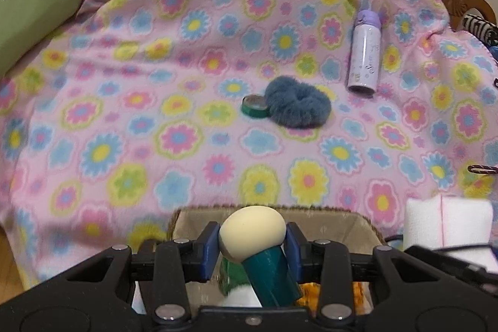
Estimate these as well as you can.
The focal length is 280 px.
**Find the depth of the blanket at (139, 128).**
Close to 14.9 in.

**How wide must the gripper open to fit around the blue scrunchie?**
About 4.3 in across.

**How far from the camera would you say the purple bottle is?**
21.1 in from the camera.

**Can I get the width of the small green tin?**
About 1.7 in, judging by the image.

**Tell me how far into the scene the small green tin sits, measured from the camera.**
Around 17.9 in.

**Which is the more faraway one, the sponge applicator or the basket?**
Looks like the basket.

